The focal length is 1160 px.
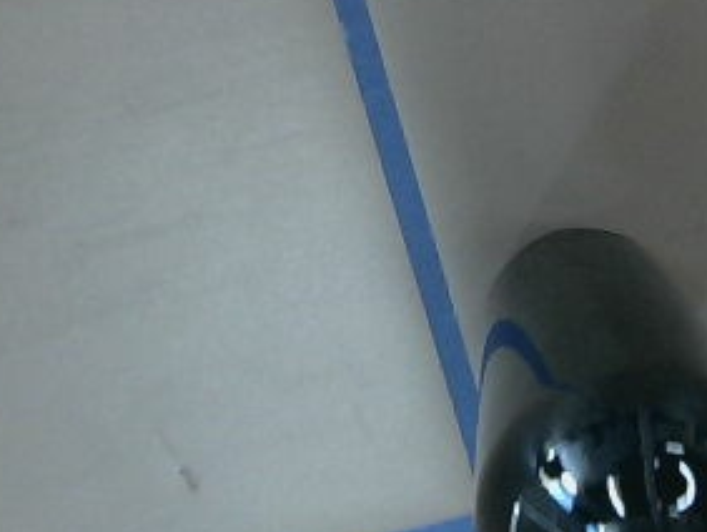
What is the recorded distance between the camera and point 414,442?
1.335 feet

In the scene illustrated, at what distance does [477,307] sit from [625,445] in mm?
166

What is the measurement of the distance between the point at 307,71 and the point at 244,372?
10.6 cm

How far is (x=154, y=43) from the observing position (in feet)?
1.252

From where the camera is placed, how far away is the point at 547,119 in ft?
1.225

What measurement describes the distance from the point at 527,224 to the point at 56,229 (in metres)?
0.157

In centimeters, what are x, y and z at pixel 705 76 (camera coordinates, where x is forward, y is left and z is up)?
(36.4, -11.3, 6.1)

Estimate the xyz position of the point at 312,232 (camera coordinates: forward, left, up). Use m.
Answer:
(0.392, 0.013, 0.011)

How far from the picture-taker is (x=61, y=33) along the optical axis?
0.384 metres

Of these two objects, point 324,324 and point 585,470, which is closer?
point 585,470

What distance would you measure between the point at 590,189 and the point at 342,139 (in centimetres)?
8.3

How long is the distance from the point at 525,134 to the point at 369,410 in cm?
11.0

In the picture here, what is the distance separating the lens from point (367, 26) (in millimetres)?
373

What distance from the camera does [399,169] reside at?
0.383 meters

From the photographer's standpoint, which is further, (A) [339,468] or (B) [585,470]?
(A) [339,468]

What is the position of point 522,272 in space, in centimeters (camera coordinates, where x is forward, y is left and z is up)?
(35.7, -5.3, -0.2)

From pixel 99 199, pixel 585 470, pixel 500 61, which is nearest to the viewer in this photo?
pixel 585 470

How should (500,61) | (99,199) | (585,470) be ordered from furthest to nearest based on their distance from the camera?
1. (99,199)
2. (500,61)
3. (585,470)

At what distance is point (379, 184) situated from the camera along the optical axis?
0.385 m

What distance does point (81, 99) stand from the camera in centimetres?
38.9

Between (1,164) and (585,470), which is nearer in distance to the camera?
(585,470)

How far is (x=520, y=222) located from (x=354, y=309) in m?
0.064

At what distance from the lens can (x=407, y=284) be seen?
0.393 metres
